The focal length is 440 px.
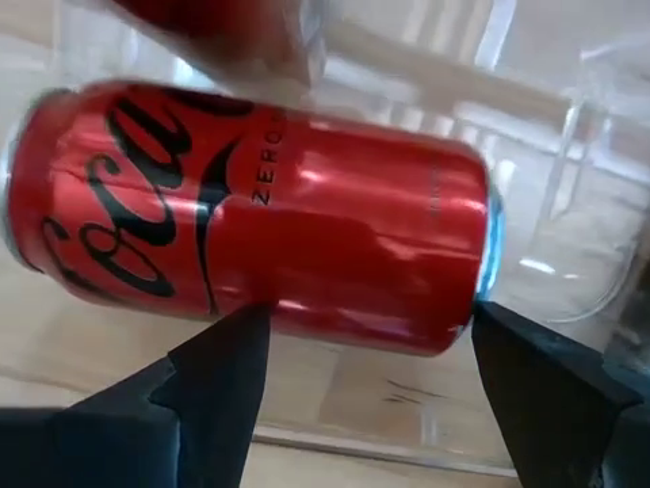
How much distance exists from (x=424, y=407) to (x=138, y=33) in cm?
18.5

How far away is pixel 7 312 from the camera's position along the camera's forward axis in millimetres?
178

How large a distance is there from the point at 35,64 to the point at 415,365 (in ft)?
0.607

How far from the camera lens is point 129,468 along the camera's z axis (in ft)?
0.157

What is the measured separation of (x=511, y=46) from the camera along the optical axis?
158 millimetres

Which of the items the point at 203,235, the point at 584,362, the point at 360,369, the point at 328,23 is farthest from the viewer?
the point at 360,369

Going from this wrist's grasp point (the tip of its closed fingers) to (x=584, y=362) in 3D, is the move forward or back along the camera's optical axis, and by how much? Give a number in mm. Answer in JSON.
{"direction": "back", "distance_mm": 36}

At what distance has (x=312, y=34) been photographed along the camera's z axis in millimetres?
157

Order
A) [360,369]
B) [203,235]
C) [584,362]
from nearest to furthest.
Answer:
[584,362] → [203,235] → [360,369]

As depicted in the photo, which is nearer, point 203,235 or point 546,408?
point 546,408

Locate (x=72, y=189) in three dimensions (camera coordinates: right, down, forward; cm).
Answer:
(-5.6, -1.2, 9.8)

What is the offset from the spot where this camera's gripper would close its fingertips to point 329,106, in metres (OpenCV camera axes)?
(-0.010, -0.070, 0.054)

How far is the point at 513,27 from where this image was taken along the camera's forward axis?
0.157 metres

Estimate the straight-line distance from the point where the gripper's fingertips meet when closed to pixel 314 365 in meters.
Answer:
0.084

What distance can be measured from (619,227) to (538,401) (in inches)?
5.06

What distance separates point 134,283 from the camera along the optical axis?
0.348 ft

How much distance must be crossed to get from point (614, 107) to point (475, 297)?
0.373 feet

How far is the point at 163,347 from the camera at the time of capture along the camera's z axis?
0.596ft

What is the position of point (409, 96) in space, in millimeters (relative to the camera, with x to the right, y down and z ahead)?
(31, -54, 162)

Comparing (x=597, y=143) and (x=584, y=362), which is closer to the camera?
(x=584, y=362)

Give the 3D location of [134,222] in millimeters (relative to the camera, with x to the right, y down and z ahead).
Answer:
(-42, -5, 99)

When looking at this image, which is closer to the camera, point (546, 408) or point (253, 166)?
point (546, 408)

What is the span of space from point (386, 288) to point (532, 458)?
4.3cm

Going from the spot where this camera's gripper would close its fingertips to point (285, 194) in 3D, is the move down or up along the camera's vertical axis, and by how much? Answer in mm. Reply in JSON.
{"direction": "up", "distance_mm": 30}

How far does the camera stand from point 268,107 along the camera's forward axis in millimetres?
112

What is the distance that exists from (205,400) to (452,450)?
6.38 inches

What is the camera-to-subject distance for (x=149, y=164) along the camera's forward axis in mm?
98
